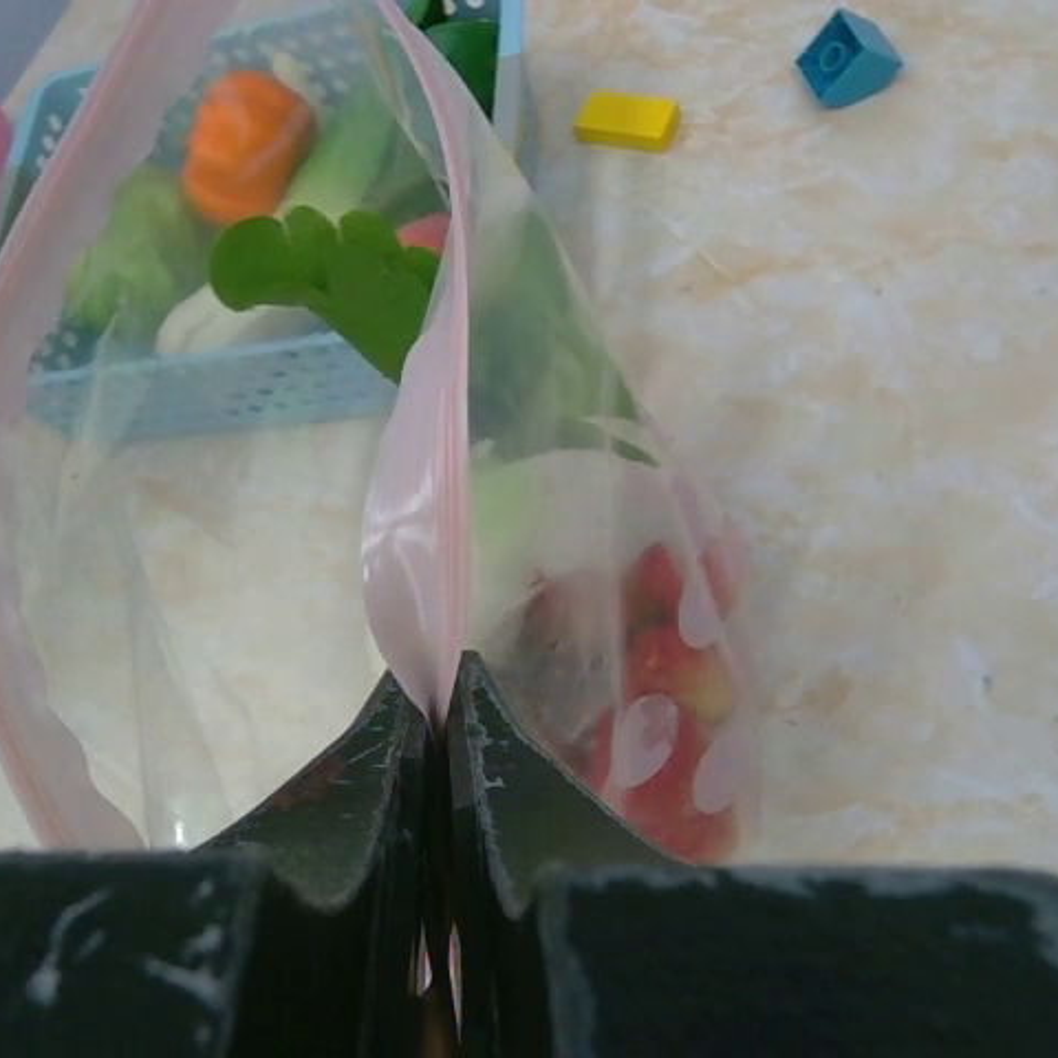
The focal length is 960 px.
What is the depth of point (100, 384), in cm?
48.2
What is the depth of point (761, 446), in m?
0.422
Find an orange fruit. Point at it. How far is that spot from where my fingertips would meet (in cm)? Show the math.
Where the fingertips would meet: pixel (442, 668), depth ≈ 14.9 cm
Orange fruit: pixel (245, 133), depth ≈ 46.8 cm
Ahead = object depth − fingertip depth = 46.8 − 14.9 = 31.9 cm
Right of the fingertips ≈ -10.6 cm
Down from the fingertips ≈ -21.9 cm
Total distance = √(ahead² + right² + down²) = √(31.9² + (-10.6)² + (-21.9)²) = 40.1 cm
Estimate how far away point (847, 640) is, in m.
0.381
